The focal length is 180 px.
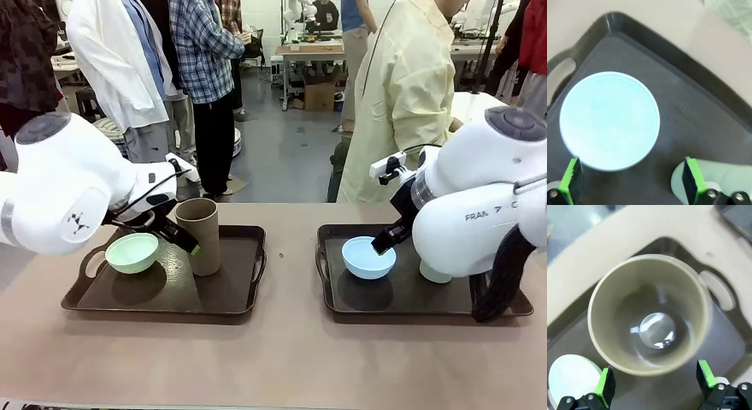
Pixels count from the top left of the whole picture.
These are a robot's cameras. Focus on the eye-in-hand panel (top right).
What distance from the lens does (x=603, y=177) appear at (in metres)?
0.237

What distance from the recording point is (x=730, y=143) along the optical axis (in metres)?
0.292

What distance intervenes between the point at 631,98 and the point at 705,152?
0.153 m

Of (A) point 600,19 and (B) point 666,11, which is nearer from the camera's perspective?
(A) point 600,19

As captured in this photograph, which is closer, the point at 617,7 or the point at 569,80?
the point at 569,80

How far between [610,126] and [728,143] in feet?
0.667

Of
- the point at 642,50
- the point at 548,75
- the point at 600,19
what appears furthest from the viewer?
the point at 642,50

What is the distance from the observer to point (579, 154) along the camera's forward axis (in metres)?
0.186

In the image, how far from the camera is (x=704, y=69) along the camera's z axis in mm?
269

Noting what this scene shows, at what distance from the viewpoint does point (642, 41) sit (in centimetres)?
26.9

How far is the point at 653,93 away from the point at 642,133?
0.257 feet

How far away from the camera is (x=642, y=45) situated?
0.898ft

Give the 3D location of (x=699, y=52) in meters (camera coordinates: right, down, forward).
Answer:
(0.086, -0.085, 0.300)

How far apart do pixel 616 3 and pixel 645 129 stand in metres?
0.217

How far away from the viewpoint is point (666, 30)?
291 millimetres

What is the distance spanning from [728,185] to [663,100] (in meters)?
0.164

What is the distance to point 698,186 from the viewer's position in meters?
0.103

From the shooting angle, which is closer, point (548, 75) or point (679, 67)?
point (548, 75)

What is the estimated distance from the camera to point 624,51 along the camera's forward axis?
0.267 metres

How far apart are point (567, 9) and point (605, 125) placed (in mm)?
208

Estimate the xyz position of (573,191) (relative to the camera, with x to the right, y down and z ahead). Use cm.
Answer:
(-5.2, 6.3, 11.1)

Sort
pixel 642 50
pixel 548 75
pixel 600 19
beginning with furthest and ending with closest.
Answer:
pixel 642 50 > pixel 600 19 > pixel 548 75

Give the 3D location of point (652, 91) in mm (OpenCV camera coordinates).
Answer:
(5, -17, 269)
